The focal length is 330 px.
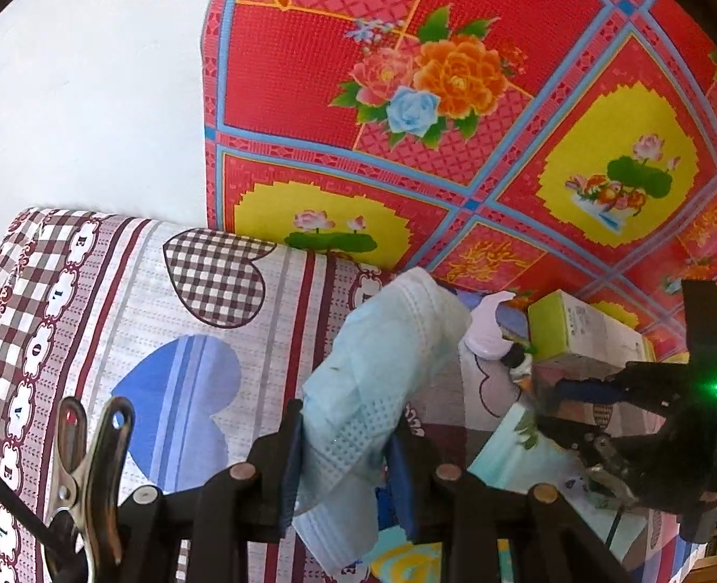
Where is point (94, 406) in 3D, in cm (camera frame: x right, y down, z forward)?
(-13.7, 5.6, 12.0)

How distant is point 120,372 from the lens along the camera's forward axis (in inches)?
5.31

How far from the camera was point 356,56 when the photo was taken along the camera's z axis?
10.5 cm

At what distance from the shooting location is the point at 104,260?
16.0cm

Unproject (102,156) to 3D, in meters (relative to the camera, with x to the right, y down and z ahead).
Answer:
(-0.158, -0.091, 0.144)

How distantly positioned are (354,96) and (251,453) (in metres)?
0.140

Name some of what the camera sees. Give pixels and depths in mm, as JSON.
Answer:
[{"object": "bedsheet", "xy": [105, 304], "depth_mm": 148}, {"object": "red flowered wall covering", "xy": [461, 139], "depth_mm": 138}, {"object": "crumpled pale blue face mask", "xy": [381, 383], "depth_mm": 101}]

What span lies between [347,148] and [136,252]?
0.460 ft

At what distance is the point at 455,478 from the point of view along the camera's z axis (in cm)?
7.2

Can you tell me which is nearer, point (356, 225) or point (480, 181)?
point (480, 181)

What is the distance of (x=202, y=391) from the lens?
14.7cm

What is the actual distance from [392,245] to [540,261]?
10.9 centimetres

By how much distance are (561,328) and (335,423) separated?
19.9 cm

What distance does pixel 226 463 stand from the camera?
0.132 metres

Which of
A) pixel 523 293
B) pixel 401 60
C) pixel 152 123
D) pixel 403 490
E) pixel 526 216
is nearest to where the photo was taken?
pixel 403 490

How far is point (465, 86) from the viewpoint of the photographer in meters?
0.112

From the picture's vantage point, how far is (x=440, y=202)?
174 mm

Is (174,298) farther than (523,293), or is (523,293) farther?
(523,293)
